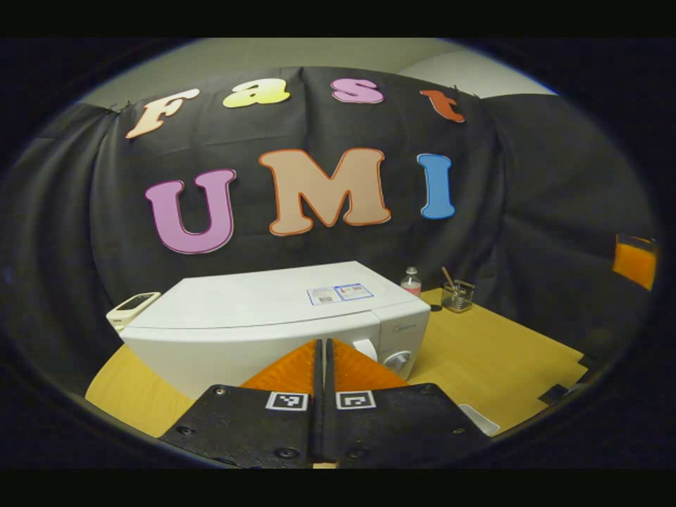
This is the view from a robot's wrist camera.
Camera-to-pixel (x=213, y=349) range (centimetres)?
17.7 cm.
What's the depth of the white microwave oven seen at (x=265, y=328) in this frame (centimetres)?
20.1 cm.
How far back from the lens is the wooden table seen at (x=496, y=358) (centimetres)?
35.4 cm.
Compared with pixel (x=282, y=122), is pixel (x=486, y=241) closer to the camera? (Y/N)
N.
